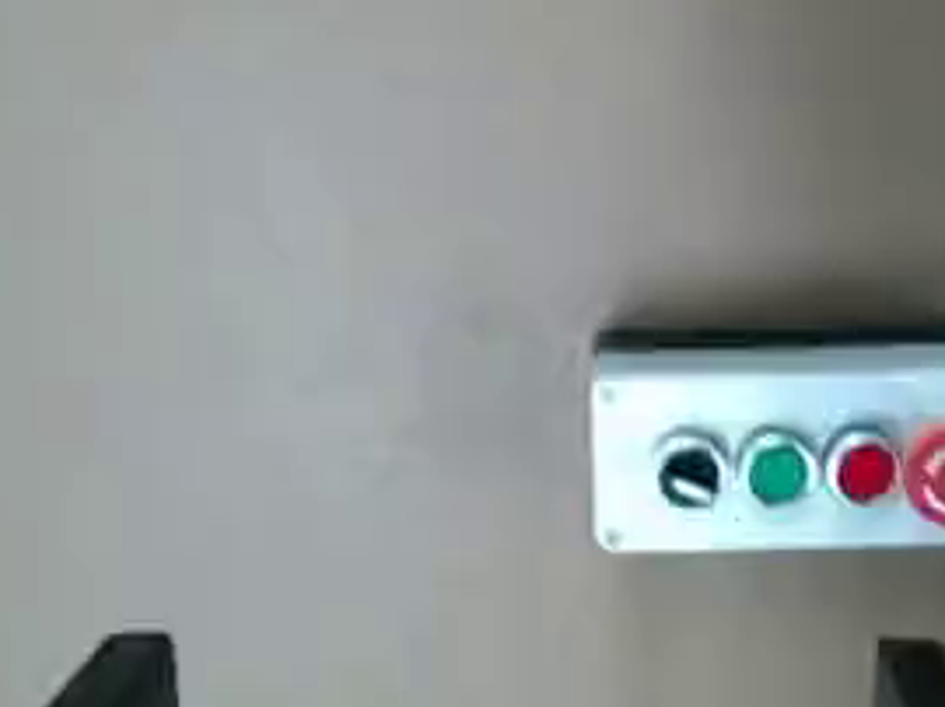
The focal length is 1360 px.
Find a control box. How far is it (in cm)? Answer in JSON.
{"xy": [726, 442], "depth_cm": 51.9}
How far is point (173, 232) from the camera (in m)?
0.57
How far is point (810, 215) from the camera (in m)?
0.57
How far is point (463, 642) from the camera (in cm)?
60.6
